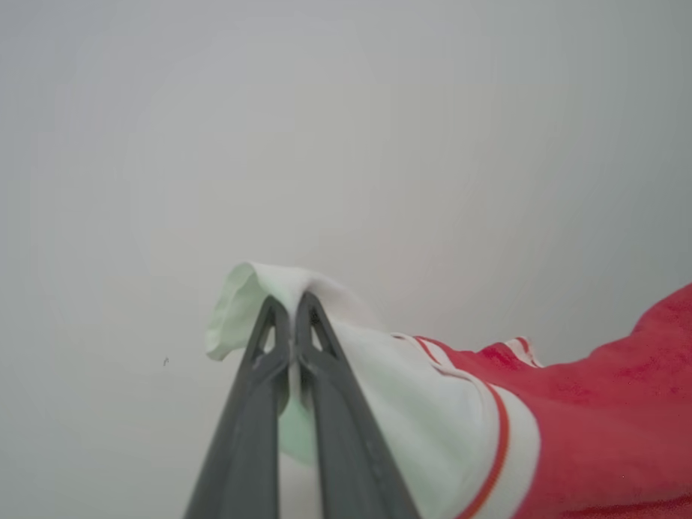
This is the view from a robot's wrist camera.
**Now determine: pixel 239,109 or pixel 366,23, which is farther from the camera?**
Pixel 366,23.

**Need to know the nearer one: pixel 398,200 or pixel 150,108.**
Pixel 150,108.

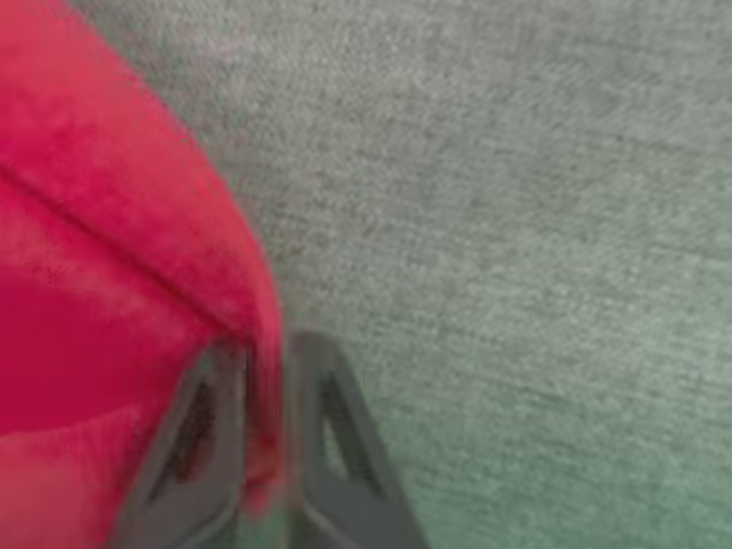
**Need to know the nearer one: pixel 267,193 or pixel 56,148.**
Pixel 56,148.

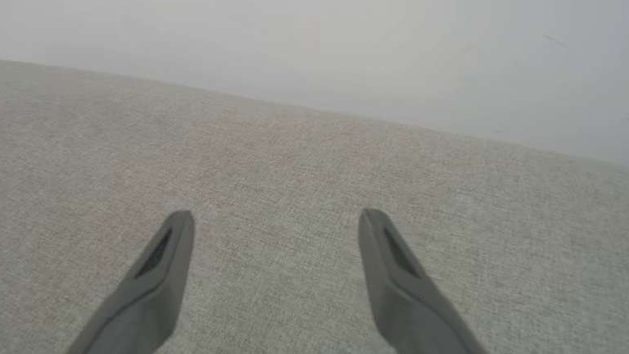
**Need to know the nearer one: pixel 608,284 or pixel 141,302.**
Pixel 141,302.

